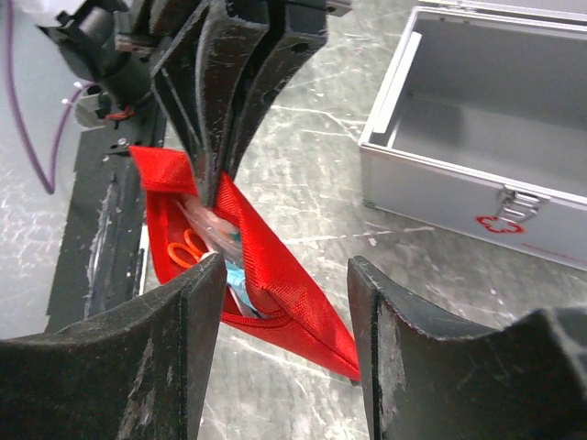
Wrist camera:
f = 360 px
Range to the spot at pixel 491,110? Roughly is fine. 40 centimeters
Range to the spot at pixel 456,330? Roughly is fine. 7 centimeters
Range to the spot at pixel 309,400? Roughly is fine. 33 centimeters
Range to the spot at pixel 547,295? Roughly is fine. 33 centimeters
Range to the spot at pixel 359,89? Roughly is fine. 45 centimeters
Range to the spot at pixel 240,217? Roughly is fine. 17 centimeters
